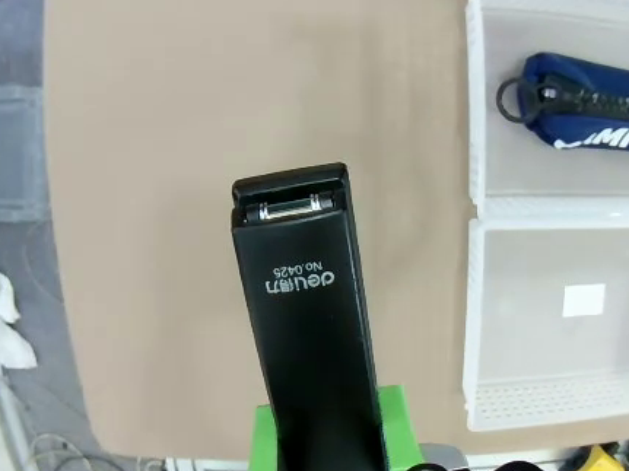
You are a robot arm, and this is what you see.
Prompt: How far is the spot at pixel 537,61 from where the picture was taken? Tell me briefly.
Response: Roughly 42.2 centimeters from the viewpoint.

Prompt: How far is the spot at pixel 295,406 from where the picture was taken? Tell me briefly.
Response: Roughly 12.7 centimeters from the viewpoint.

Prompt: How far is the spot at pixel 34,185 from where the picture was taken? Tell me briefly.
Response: Roughly 136.8 centimeters from the viewpoint.

